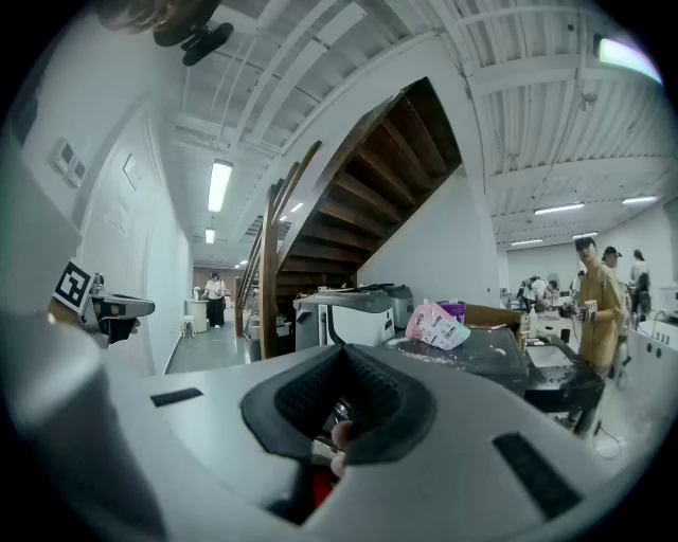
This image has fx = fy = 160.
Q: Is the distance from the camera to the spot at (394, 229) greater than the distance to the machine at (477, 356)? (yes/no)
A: Yes.
